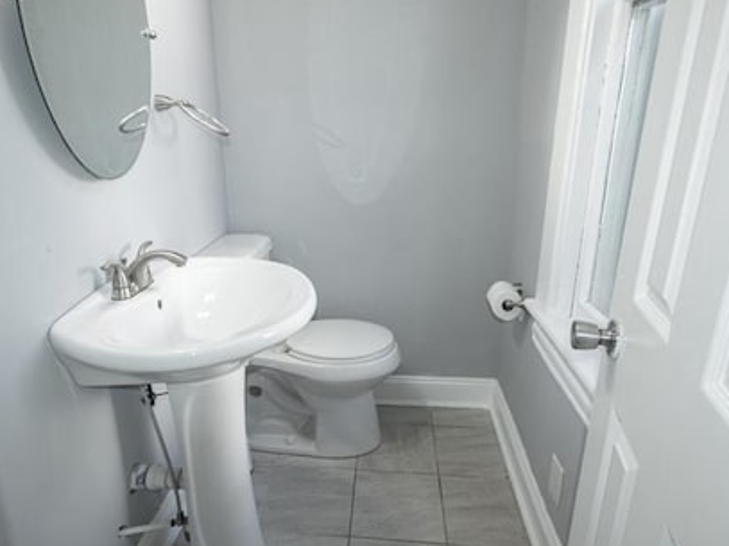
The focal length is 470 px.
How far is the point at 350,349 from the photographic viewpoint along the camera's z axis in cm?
177

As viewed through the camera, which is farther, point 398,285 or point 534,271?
point 398,285

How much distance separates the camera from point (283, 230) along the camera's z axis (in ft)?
6.55

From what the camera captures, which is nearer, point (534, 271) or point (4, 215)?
point (4, 215)

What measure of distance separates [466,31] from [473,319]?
116 centimetres

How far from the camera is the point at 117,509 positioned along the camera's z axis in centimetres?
119

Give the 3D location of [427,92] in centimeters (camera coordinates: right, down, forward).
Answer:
(23, -70, 182)

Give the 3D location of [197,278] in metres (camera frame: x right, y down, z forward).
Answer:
(-0.45, 0.01, 1.26)

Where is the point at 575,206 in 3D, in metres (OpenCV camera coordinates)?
(0.61, -0.20, 1.41)

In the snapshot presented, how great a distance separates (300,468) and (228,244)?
0.91 m

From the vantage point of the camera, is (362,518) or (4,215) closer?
(4,215)

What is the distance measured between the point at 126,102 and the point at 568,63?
1.20 metres

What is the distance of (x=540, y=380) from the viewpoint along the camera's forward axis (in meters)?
1.56

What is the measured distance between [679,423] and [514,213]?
1448 mm

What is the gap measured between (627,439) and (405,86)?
1480 millimetres

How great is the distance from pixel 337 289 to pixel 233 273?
84 centimetres

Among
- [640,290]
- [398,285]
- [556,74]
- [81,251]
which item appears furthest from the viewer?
[398,285]

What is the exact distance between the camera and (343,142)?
188cm

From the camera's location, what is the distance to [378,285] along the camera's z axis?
2.07 m

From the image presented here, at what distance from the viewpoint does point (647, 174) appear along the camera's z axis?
667mm

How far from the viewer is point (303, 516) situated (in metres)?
1.62

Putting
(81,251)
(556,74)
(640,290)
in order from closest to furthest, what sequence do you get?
(640,290) → (81,251) → (556,74)

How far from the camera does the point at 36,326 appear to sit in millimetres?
885
